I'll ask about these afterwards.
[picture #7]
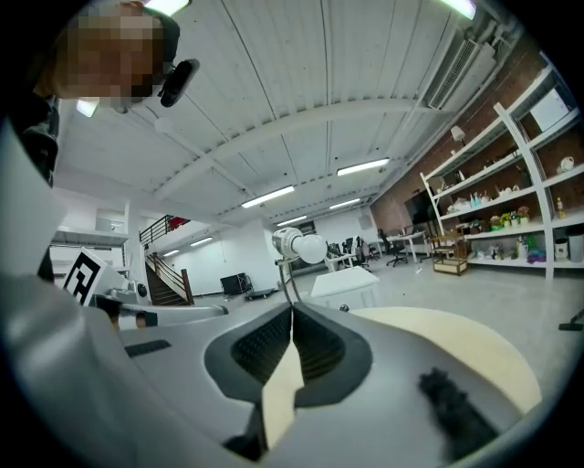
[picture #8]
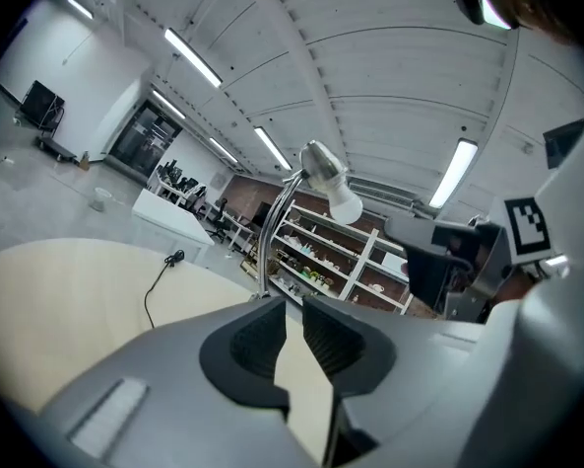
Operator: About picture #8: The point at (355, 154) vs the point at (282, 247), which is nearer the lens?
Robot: the point at (355, 154)
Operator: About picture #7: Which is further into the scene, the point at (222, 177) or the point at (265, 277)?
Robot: the point at (265, 277)
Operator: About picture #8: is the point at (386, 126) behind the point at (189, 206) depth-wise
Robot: no
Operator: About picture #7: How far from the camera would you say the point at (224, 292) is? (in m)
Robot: approximately 4.46 metres
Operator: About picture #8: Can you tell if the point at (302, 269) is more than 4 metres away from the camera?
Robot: no
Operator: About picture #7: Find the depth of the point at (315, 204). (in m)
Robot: approximately 5.10 metres
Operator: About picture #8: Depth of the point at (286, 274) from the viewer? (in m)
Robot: approximately 3.52 metres
